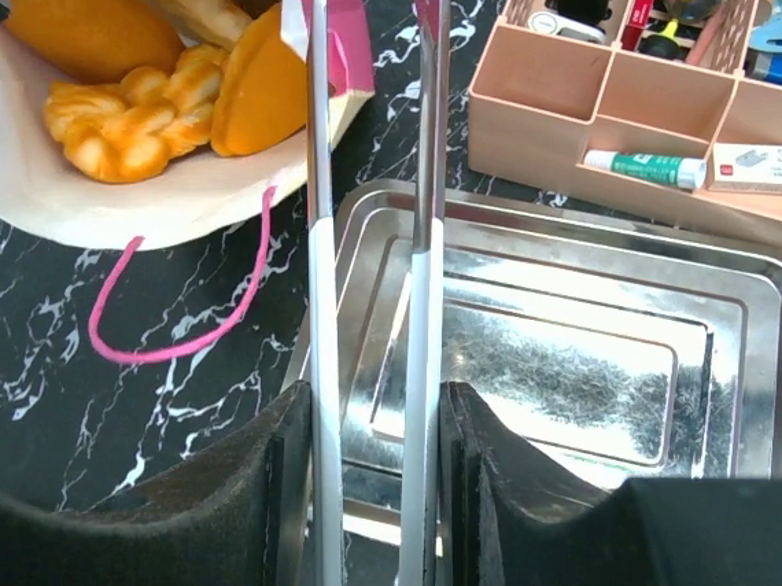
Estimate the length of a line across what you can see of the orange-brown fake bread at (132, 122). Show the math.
Actual size ≈ 10.2 cm
Edges: (57, 142), (213, 101)
Size in the image = √((213 − 57)² + (142 − 101)²) = 161 px
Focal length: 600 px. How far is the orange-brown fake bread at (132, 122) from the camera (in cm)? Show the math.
Depth = focal length × actual size / size in the image = 600 × 10.2 / 161 = 38.0 cm
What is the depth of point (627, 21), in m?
0.434
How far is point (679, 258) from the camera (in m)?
0.436
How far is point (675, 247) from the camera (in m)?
0.433
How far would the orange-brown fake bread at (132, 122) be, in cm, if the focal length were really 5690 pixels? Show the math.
Depth = focal length × actual size / size in the image = 5690 × 10.2 / 161 = 360.5 cm
